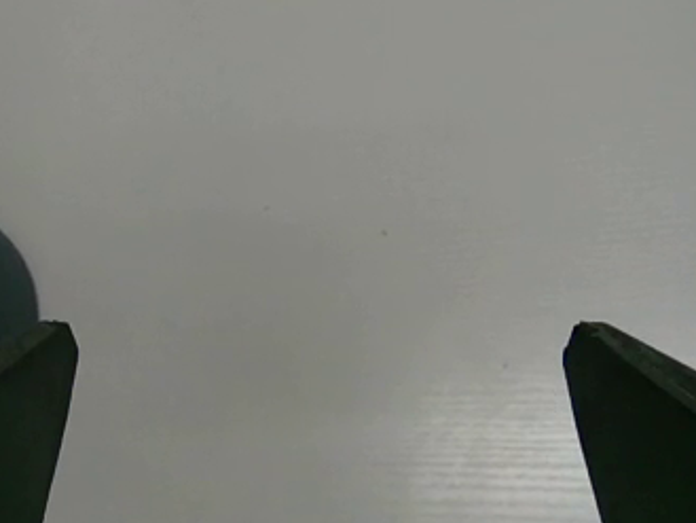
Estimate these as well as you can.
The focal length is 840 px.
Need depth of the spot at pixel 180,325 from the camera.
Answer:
0.403 m
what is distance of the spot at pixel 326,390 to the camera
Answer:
0.382 m
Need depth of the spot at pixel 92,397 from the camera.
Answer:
0.398 m
